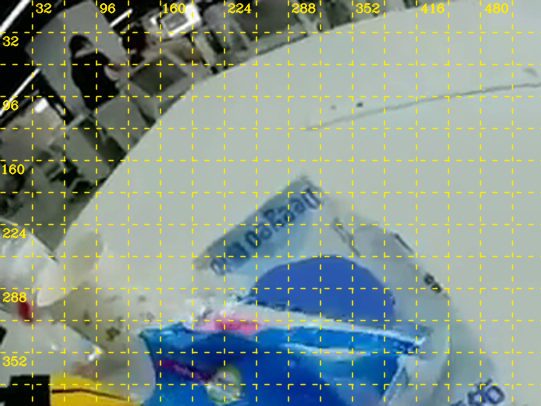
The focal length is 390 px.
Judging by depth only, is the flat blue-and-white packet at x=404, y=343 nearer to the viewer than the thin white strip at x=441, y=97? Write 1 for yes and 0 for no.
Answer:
1
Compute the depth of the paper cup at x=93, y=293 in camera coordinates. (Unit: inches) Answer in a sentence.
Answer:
I'd estimate 8.7 inches.
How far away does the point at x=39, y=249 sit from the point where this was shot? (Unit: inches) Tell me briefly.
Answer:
10.4 inches.
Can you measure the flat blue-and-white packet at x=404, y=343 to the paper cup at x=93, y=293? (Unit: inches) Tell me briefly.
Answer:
~7.2 inches
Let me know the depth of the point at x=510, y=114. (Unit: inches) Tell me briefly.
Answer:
About 11.7 inches.
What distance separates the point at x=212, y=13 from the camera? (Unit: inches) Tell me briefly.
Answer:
Close to 134.4 inches.
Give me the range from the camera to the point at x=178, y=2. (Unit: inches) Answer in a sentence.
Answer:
That's 127.6 inches.
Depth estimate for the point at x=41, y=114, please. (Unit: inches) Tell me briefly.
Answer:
Somewhere near 174.6 inches.
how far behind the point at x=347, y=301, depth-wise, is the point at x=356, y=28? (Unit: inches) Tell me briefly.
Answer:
24.0 inches behind.
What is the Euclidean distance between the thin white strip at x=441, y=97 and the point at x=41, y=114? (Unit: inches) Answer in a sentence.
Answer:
It comes to 207.3 inches.
